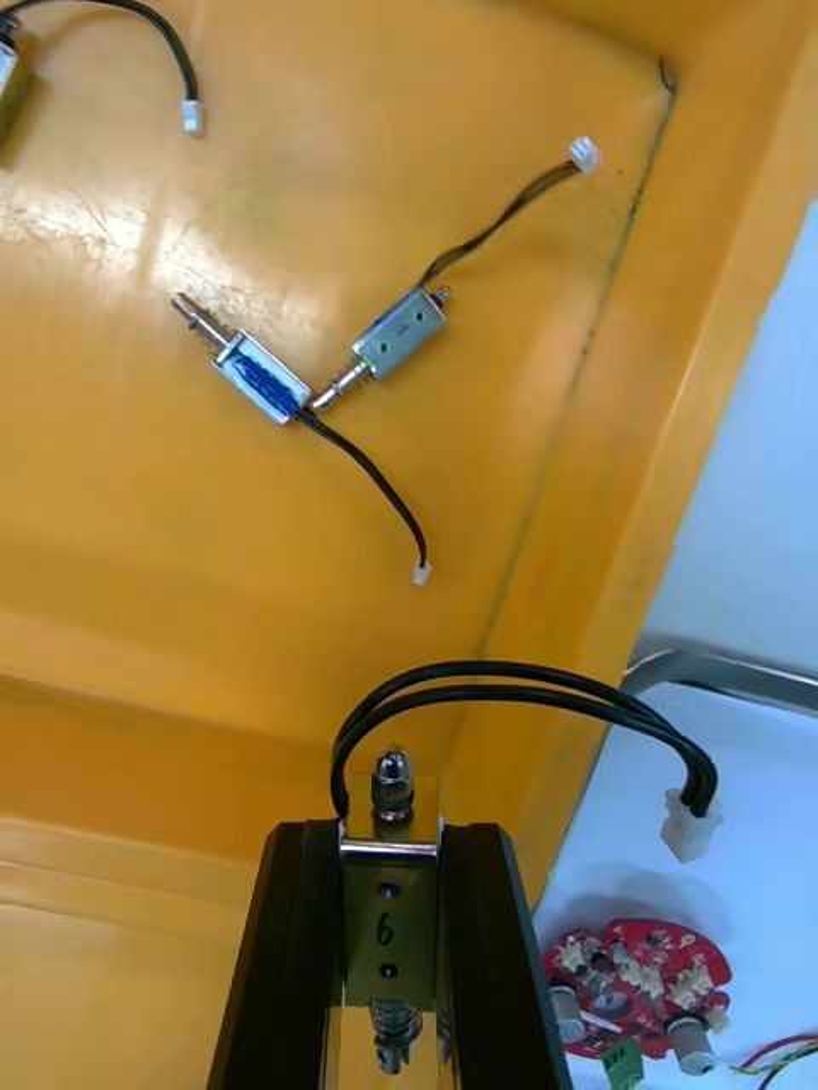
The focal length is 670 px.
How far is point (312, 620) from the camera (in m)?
0.25
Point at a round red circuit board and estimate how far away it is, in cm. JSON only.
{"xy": [634, 978], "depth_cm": 27.8}
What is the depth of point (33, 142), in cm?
20.7
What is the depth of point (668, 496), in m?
0.18
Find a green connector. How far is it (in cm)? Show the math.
Pixel: (622, 1065)
Edge pixels: (607, 1072), (641, 1059)
Span in pixels = sqrt((641 - 607)^2 + (1072 - 1059)^2) = 36 px
Actual span: about 1.6 cm
Distance from the camera = focal length * actual span / span in pixels = 670 * 1.6 / 36 = 29.8 cm
